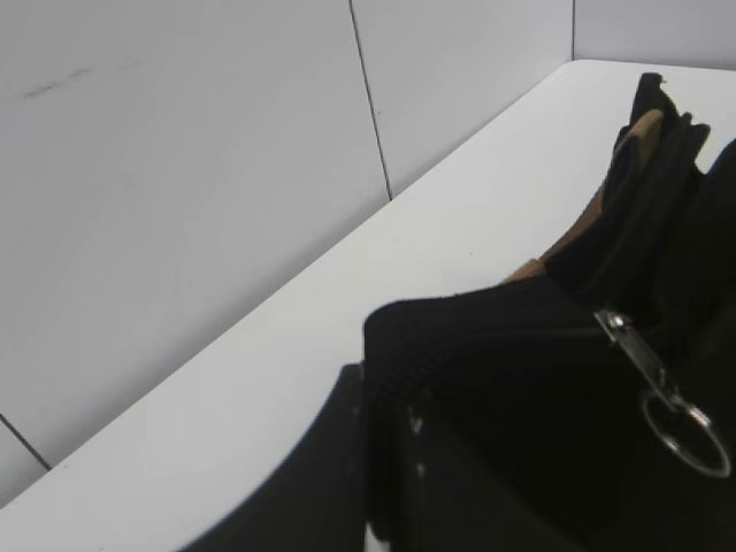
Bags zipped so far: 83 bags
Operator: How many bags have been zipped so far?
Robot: 83 bags
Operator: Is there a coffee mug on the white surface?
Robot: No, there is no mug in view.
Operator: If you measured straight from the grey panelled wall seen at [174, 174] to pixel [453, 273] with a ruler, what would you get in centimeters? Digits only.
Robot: 22.6
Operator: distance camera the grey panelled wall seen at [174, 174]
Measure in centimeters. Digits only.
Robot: 41.2
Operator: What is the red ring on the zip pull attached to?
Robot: The ring is silver, not red; it hangs from a metal zip pull.
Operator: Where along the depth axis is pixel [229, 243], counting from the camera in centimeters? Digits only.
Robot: 46.3
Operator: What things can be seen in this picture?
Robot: A black fabric item with a zip pull and ring, a white surface, and grey panels.
